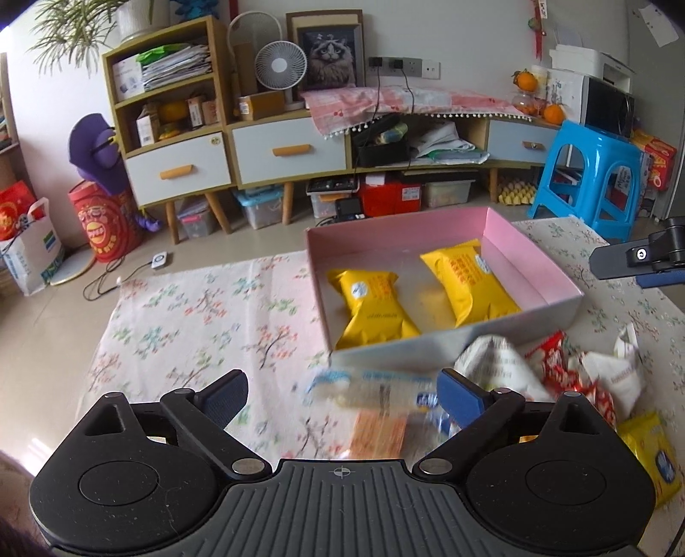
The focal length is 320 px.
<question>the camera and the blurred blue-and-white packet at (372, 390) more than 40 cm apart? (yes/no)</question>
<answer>No.</answer>
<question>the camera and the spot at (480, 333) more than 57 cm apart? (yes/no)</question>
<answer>No.</answer>
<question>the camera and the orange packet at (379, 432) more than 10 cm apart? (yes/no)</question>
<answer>Yes.</answer>
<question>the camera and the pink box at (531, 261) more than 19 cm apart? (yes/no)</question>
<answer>Yes.</answer>
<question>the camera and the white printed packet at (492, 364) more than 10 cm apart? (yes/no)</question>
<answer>Yes.</answer>
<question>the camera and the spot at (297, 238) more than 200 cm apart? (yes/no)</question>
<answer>No.</answer>
